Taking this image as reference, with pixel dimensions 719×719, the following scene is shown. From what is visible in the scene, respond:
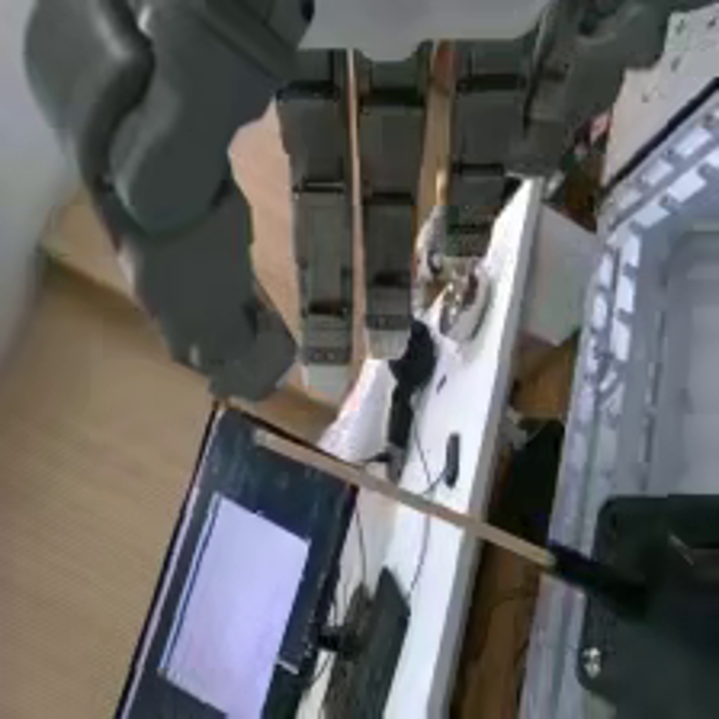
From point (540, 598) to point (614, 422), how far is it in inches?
3.57

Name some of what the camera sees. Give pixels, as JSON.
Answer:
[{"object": "thin wooden chopstick", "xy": [422, 505]}, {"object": "black plate", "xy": [685, 553]}]

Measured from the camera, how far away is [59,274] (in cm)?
250.2

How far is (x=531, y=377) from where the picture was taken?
6.996ft

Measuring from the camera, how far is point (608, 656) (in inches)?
7.69

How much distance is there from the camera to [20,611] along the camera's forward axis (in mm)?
2194

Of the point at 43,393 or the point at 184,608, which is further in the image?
the point at 43,393

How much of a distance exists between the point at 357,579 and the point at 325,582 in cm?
14.5

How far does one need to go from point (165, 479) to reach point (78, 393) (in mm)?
601

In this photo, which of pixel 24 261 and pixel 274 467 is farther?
pixel 24 261

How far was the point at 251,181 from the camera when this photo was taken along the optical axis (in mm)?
2641

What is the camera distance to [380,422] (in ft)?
3.294

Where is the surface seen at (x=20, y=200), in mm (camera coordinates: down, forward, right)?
(-602, 2218, -1745)

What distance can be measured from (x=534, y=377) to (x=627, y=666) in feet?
6.715

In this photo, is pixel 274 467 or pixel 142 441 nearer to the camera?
pixel 274 467

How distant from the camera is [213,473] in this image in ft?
2.904

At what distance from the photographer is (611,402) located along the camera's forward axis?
264 millimetres

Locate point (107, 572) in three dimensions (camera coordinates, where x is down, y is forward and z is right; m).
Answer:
(0.851, 2.286, -1.345)
